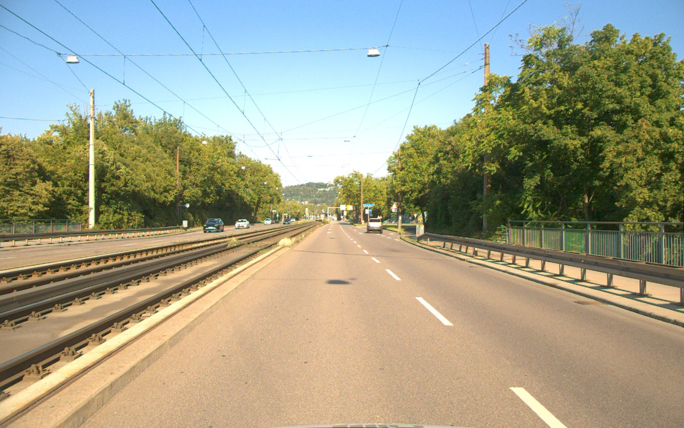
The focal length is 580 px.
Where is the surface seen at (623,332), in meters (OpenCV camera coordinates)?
(3.83, 1.61, 7.97)

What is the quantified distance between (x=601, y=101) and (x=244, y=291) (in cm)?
2019

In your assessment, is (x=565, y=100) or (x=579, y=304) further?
(x=565, y=100)

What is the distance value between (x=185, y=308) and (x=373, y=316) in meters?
2.81

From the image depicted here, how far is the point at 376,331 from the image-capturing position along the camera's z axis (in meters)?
7.68

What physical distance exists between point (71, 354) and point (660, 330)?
766cm

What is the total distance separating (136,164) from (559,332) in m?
67.5

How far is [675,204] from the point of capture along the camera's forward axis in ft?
78.6

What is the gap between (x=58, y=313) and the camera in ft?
29.1

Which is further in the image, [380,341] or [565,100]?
[565,100]

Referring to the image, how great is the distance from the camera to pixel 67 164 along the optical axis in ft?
176

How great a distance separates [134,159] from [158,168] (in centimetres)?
313

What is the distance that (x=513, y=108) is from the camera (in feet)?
102

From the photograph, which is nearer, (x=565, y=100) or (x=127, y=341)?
(x=127, y=341)

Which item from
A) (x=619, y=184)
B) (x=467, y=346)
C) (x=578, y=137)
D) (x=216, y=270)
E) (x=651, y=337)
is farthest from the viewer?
(x=578, y=137)

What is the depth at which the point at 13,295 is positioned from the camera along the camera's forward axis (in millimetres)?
10598

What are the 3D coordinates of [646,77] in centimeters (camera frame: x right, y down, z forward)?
(1331, -567, 2567)

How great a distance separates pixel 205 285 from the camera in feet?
40.3

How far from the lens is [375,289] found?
12109mm

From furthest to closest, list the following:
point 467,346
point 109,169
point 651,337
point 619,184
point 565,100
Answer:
point 109,169 → point 565,100 → point 619,184 → point 651,337 → point 467,346

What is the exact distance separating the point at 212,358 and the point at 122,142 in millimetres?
74751

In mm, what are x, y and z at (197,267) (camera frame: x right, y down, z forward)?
(-4484, 1627, 17248)

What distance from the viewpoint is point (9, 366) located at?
4.99m
